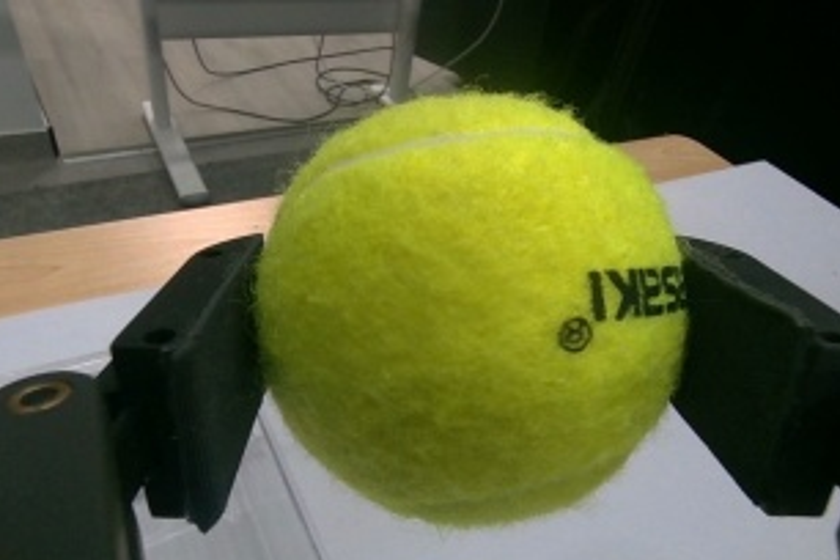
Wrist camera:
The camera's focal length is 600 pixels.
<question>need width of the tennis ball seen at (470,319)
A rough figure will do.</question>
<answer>66 mm.</answer>
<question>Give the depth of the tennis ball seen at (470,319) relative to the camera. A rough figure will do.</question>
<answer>78 mm.</answer>
